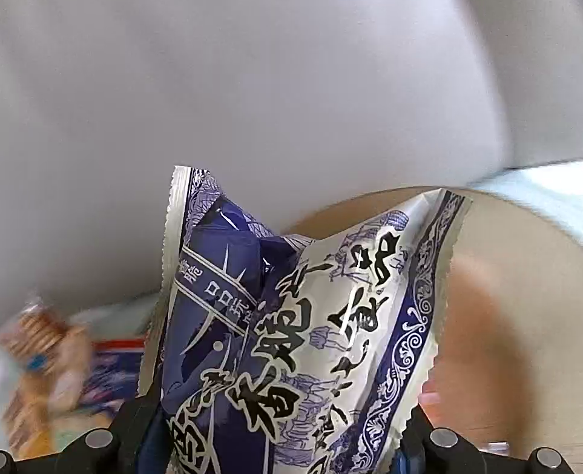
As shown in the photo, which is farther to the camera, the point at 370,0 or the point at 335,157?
the point at 335,157

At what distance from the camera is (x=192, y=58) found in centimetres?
21.4

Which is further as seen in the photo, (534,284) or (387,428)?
(534,284)

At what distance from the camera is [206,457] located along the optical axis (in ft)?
0.251

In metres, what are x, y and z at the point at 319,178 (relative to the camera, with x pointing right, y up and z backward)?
(0.021, 0.043, -0.275)

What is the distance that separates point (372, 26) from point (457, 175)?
13.8cm

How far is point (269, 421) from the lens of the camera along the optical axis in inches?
2.90

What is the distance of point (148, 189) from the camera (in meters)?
0.273

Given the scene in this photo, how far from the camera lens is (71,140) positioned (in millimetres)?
241

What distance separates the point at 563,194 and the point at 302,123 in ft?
0.768

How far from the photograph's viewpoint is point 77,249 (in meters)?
0.306

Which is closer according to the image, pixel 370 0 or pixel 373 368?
pixel 373 368

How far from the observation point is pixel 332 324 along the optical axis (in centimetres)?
7.8

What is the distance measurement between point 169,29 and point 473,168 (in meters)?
0.248

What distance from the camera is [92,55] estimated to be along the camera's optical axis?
0.205 metres

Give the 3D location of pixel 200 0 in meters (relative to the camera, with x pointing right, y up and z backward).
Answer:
(-0.051, 0.144, -0.190)

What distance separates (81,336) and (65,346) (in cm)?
2.3
